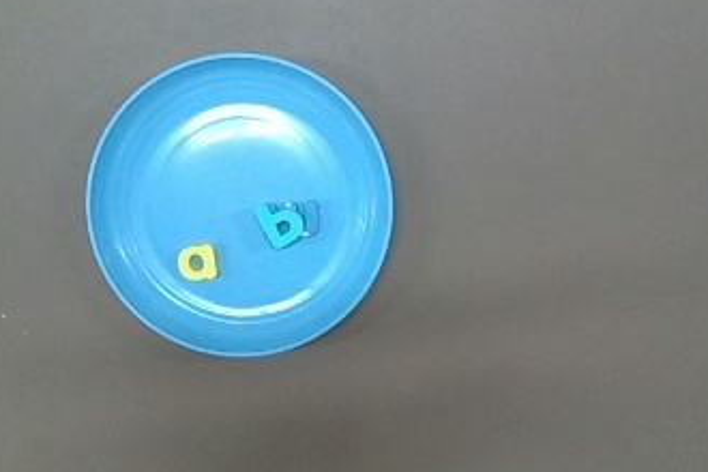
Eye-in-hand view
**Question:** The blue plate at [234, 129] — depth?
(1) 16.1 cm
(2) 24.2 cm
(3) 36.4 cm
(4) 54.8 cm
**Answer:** 4

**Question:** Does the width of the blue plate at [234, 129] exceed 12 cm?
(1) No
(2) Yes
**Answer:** 2

